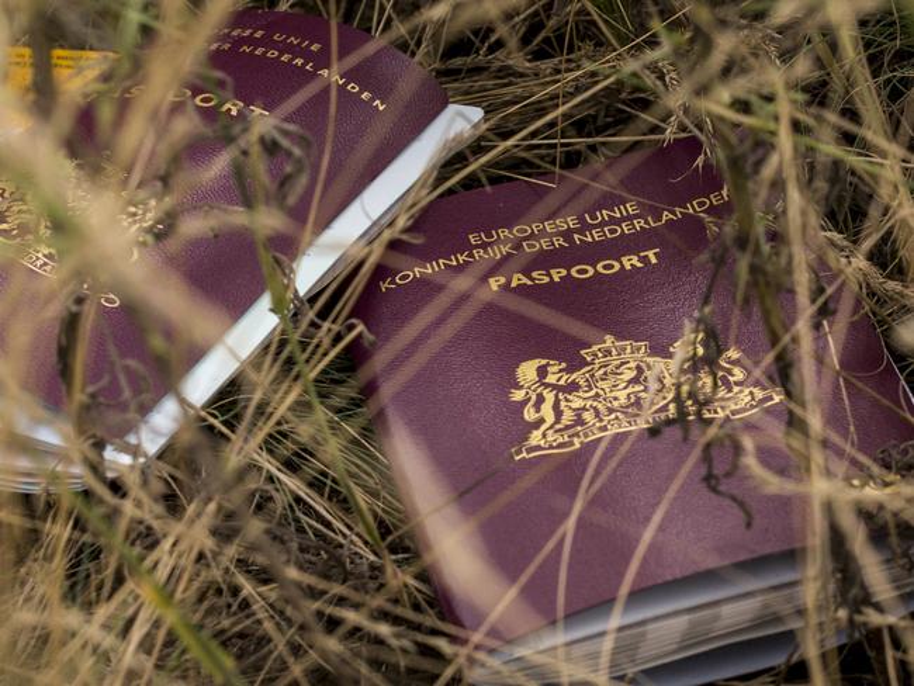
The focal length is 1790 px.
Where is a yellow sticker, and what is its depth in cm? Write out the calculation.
Pixel: (61, 68)
Edges: (7, 70), (110, 62)
Size in the image = sqrt((110 - 7)**2 + (70 - 62)**2) = 103 px
True size ~ 2.1 cm
Distance from the camera = focal length * true size / size in the image = 1790 * 2.1 / 103 = 36.5 cm
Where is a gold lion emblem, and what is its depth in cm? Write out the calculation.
Pixel: (626, 394)
Edges: (513, 399), (778, 388)
Size in the image = sqrt((778 - 513)**2 + (399 - 388)**2) = 265 px
True size ~ 4.6 cm
Distance from the camera = focal length * true size / size in the image = 1790 * 4.6 / 265 = 31.1 cm
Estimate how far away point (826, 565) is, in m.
0.27
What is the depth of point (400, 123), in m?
0.36
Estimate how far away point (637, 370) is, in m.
0.32
